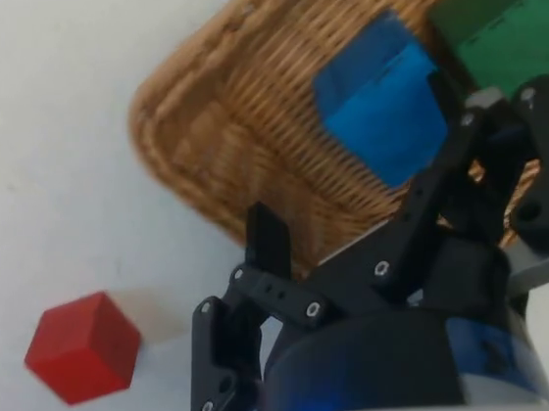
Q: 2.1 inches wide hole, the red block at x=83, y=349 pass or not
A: no
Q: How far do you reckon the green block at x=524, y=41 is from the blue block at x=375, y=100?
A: 2.3 inches
